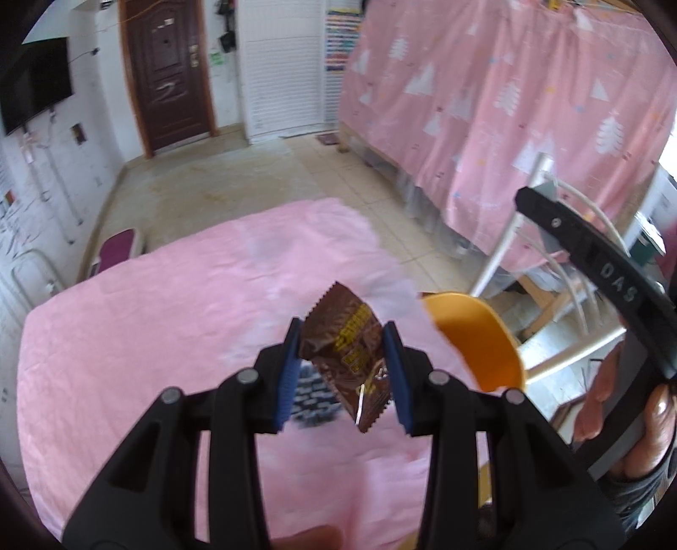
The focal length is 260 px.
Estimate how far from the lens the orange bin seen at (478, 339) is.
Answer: 0.40 meters
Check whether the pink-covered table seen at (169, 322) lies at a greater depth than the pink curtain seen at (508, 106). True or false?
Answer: false
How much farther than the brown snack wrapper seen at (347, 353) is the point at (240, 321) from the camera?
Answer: 0.12 meters
